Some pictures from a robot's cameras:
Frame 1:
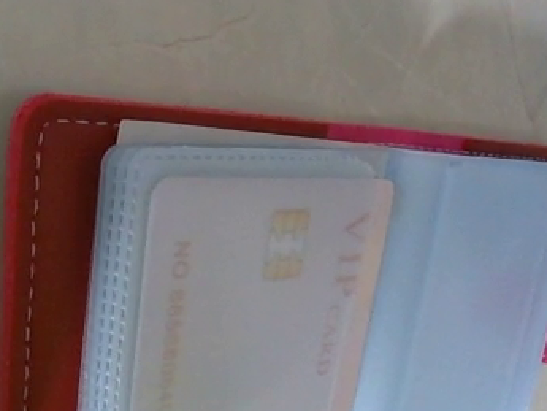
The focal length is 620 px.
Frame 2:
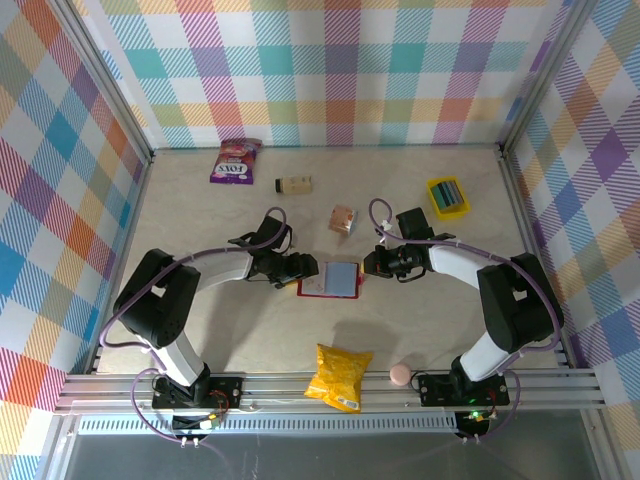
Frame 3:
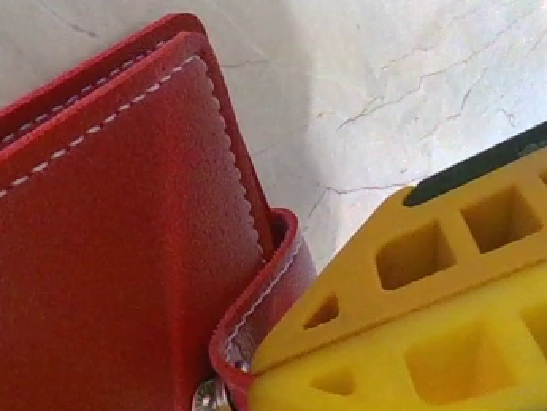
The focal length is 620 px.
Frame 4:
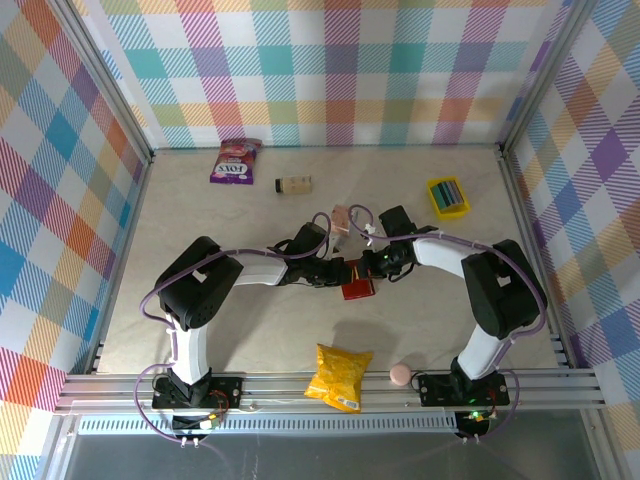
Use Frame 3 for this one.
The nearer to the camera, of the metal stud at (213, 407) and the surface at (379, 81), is the metal stud at (213, 407).
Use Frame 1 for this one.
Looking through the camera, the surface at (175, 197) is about 8 cm away.
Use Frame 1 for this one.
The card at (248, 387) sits 10 cm from the camera.
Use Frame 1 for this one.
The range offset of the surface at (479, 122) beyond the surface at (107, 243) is 7 cm.
